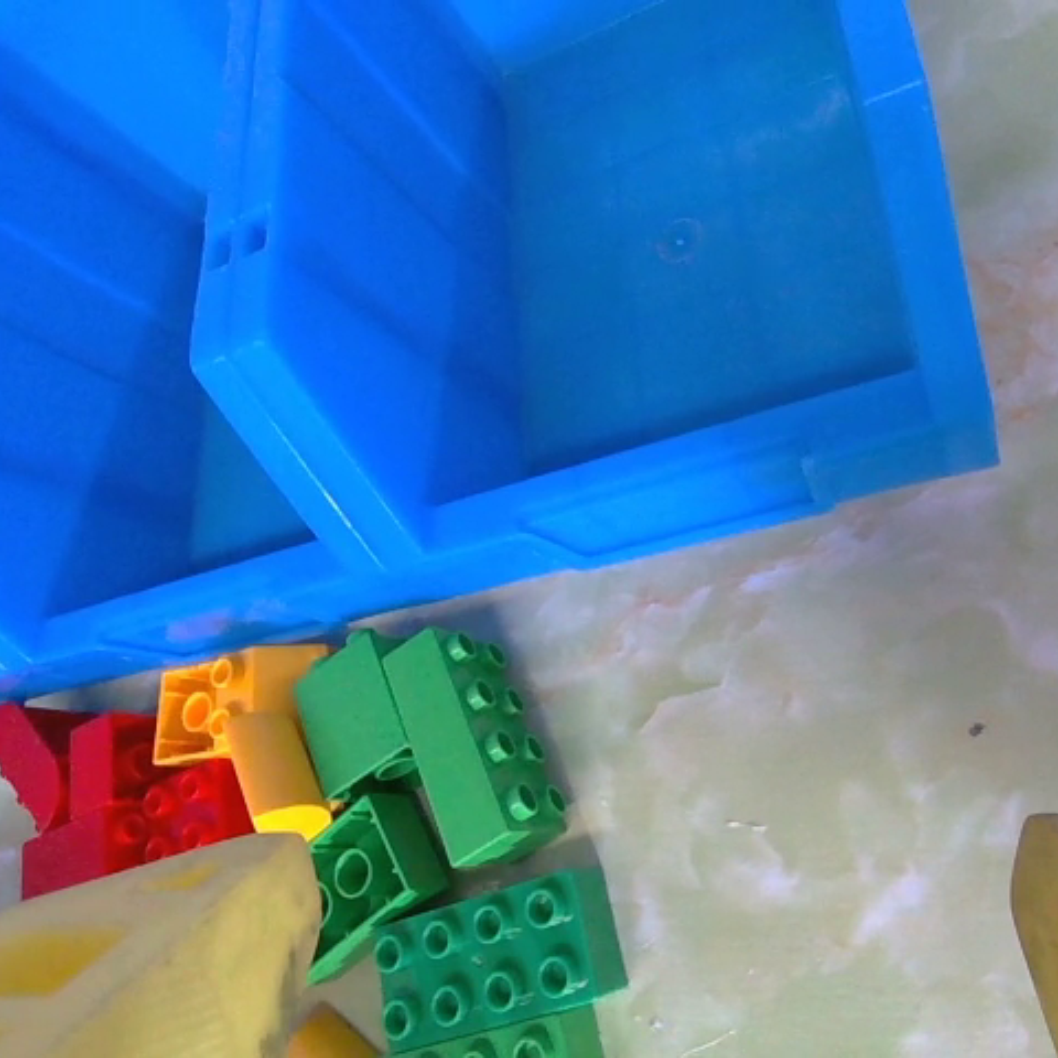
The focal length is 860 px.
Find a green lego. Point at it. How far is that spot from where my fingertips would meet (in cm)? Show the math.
Where the fingertips would meet: pixel (663, 866), depth ~ 9.3 cm
Green lego: pixel (521, 953), depth ~ 21.8 cm
Ahead = object depth - fingertip depth = 21.8 - 9.3 = 12.5 cm
Right of the fingertips ~ -3.4 cm
Down from the fingertips ~ 7.2 cm
Total distance = sqrt(ahead**2 + right**2 + down**2) = sqrt(12.5**2 + (-3.4)**2 + 7.2**2) = 14.8 cm
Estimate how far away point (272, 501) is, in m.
0.33
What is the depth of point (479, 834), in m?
0.22
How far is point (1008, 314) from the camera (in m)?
0.24
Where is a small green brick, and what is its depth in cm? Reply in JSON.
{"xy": [355, 737], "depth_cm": 24.4}
